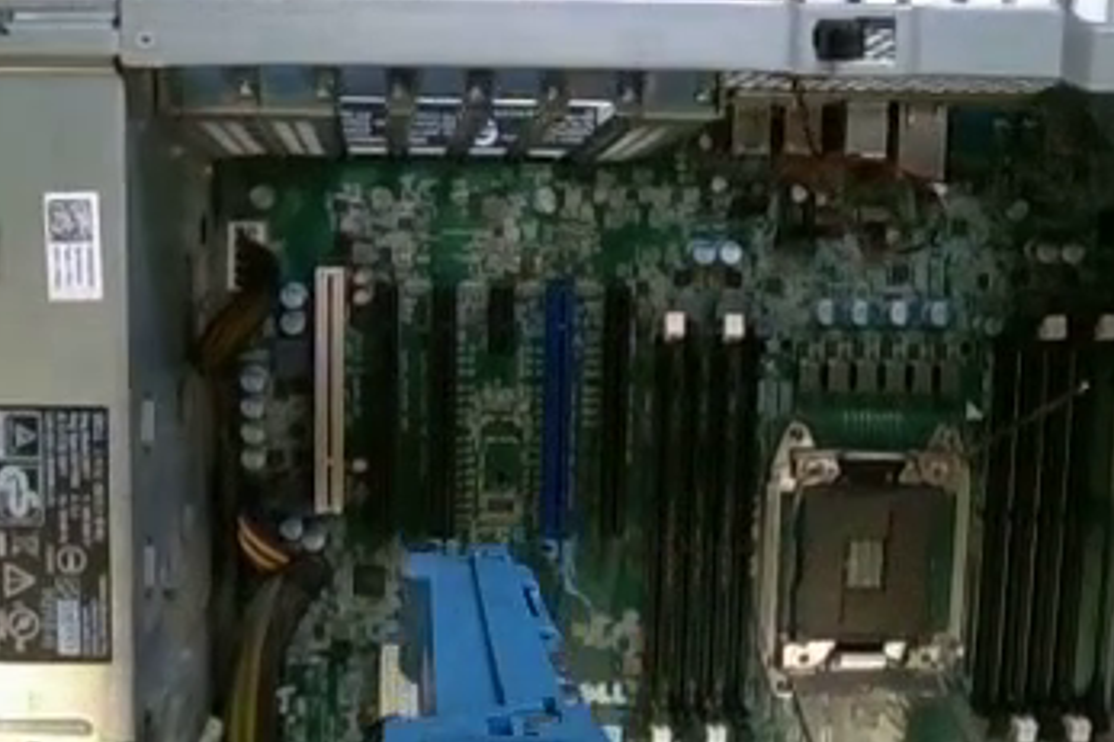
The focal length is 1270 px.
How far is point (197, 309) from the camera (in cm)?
41.5
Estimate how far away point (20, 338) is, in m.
0.304
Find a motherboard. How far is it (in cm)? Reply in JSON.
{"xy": [772, 383], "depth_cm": 46.0}
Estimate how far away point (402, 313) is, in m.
0.452
